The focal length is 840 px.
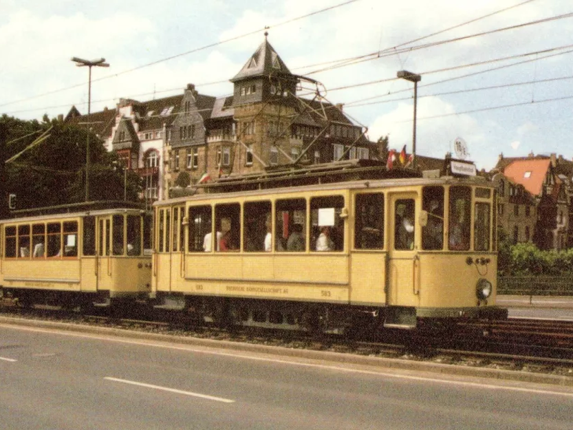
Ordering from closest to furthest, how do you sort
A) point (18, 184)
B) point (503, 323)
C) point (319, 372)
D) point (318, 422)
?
point (318, 422) < point (319, 372) < point (503, 323) < point (18, 184)

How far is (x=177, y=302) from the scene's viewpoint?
19405 mm

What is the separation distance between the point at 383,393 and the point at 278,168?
7.90 metres

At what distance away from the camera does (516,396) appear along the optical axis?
10.0 meters

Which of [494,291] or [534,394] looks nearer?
[534,394]

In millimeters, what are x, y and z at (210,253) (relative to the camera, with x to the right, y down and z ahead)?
(-1645, 837, 18202)

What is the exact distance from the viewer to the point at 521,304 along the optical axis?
3416 cm

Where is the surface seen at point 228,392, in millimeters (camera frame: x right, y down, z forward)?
(-719, 2182, 10297)

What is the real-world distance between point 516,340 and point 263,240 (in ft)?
17.2

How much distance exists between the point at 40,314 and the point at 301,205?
12.8m

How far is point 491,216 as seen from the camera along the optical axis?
14673 millimetres

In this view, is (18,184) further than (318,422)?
Yes

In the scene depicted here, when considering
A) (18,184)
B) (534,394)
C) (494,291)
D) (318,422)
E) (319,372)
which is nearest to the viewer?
(318,422)

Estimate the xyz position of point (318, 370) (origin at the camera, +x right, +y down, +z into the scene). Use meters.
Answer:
(0.48, 2.32, 12.52)

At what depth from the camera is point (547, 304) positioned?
33.8 m

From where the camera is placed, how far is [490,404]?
952cm

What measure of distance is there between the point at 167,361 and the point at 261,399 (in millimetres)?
4002

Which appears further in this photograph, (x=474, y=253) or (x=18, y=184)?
(x=18, y=184)

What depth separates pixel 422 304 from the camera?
45.4 ft

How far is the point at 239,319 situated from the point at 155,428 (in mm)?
9794

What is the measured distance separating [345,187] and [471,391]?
549 centimetres

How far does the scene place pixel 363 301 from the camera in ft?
48.1

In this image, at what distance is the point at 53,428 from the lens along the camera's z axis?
26.7ft
